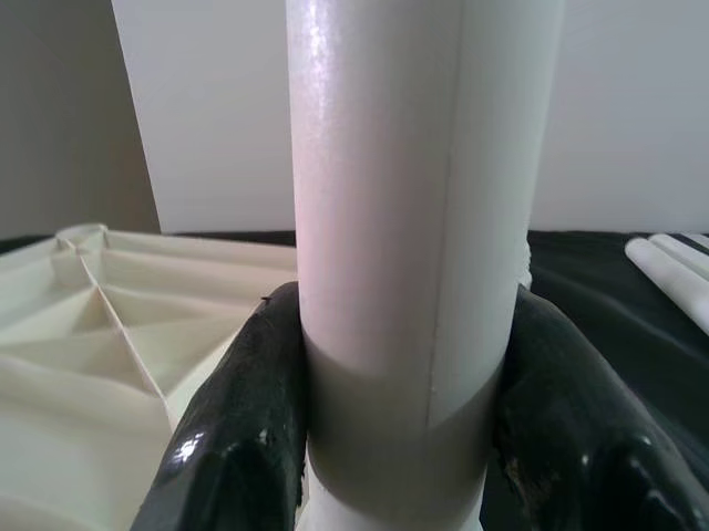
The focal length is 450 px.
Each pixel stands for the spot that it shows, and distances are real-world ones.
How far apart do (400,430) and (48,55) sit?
39.19 inches

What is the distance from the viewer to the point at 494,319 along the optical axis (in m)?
0.063

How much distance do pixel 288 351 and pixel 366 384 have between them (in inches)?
0.52

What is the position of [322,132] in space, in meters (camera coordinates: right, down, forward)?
(-0.004, -0.017, 0.060)

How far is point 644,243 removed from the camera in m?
0.431

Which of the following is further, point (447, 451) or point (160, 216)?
point (160, 216)

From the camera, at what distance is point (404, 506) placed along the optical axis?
0.072 metres

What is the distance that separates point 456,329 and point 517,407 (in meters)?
0.015

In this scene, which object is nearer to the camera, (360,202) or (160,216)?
(360,202)

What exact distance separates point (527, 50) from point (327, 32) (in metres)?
0.025

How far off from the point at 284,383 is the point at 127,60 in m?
0.593

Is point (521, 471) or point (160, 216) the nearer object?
point (521, 471)

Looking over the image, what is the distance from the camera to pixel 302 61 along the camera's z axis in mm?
61

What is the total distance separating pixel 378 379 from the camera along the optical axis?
6.4 centimetres

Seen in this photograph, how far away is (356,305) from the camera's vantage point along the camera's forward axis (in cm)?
6.2

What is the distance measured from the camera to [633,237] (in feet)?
1.629

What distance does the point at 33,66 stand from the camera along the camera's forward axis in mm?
807

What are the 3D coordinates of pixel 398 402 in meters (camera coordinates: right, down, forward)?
(0.006, 0.020, 0.064)

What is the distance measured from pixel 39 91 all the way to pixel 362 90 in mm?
1001

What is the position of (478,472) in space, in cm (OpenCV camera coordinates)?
(2.1, 3.6, 7.6)

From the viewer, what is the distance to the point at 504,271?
0.204ft
